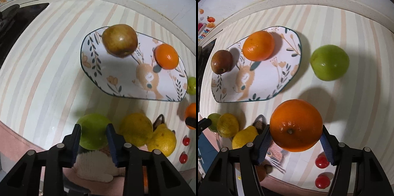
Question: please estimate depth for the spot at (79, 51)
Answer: It's roughly 0.192 m from the lens.

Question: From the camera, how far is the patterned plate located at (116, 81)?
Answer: Estimated at 0.182 m.

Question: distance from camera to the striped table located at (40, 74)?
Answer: Estimated at 0.176 m.

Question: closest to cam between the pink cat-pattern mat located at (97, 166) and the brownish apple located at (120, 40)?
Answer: Closer: the brownish apple

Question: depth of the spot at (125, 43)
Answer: I'd say 0.141 m.

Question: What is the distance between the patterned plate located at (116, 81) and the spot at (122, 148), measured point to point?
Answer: ~0.133 m

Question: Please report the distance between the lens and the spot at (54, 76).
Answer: Approximately 0.179 m.

